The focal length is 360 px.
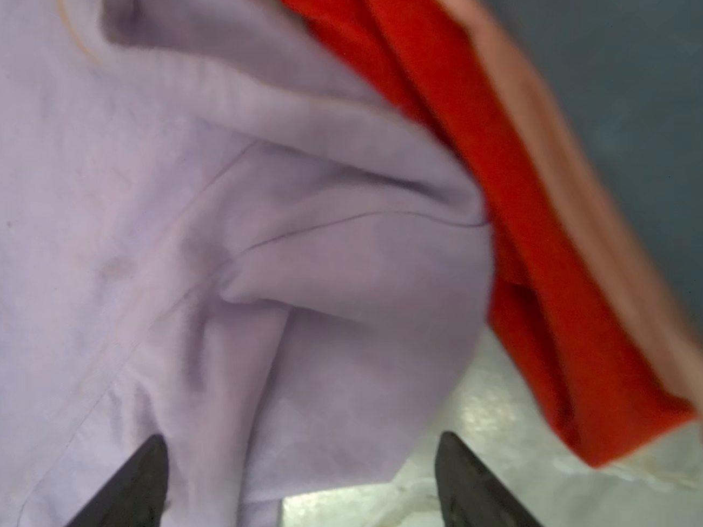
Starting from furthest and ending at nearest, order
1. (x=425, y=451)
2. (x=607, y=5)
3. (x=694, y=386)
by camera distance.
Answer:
(x=425, y=451) > (x=694, y=386) > (x=607, y=5)

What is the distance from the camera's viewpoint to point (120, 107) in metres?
0.123

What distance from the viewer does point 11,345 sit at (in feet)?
0.426

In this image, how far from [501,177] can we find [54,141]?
15.6 cm

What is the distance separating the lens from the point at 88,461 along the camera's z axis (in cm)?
13.2

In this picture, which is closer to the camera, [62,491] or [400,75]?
[400,75]

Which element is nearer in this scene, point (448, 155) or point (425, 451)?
point (448, 155)

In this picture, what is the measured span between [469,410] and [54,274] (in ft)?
0.517

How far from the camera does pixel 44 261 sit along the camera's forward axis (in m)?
0.127

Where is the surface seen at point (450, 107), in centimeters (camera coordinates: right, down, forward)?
(2.5, -3.8, 9.6)

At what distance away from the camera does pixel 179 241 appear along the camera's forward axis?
12.5 centimetres

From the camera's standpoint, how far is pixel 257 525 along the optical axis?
0.131 metres

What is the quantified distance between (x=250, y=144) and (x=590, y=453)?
131mm

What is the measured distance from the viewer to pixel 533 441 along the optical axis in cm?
12.6

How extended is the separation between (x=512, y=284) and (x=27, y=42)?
0.631 ft

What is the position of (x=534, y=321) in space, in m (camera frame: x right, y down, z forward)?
(0.051, 0.015, 0.113)

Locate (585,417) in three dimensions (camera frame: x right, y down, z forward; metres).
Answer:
(0.059, 0.037, 0.106)

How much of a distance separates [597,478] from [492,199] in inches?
3.56

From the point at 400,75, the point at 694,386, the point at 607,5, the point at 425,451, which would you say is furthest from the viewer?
the point at 425,451

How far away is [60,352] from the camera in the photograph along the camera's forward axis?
0.130 m

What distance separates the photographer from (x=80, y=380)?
0.130 m

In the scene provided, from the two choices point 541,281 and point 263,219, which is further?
point 263,219

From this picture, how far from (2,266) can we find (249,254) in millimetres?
104
